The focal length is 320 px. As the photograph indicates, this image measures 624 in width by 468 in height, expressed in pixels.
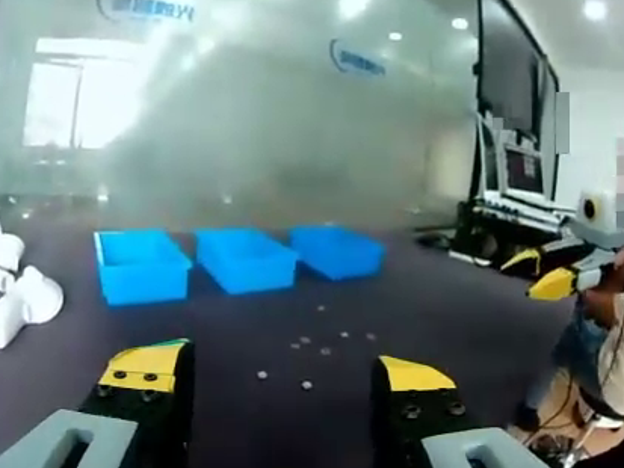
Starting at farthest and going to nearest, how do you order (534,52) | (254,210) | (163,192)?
(534,52) → (254,210) → (163,192)

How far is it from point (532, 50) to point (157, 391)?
152.0 centimetres

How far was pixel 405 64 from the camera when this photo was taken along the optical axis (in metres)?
0.999

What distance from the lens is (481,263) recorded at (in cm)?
72.3

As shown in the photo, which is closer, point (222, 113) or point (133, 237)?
point (133, 237)

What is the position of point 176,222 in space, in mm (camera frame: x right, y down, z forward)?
(-316, -24, 702)

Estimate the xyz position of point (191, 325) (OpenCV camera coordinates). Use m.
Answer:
(-0.136, 0.106, 0.338)

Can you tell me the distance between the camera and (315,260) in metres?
0.581

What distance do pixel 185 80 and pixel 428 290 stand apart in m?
0.668

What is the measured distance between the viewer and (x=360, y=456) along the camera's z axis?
0.620ft

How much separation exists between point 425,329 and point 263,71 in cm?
68.0

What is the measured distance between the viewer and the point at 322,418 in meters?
0.228

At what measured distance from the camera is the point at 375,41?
900 millimetres

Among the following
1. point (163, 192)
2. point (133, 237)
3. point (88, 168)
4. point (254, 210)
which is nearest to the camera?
point (133, 237)

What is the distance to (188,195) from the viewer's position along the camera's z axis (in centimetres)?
70.2

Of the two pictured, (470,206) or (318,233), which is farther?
(470,206)

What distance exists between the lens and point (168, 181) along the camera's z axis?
0.666 metres

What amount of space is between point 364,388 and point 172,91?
26.59 inches

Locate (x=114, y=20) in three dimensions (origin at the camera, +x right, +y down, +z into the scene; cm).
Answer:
(-42.1, -46.3, 48.2)

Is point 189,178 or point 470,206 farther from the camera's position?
point 470,206

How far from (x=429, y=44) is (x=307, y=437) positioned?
4.352 ft

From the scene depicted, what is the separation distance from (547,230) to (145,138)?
3.381 feet

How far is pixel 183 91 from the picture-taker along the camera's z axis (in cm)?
62.7
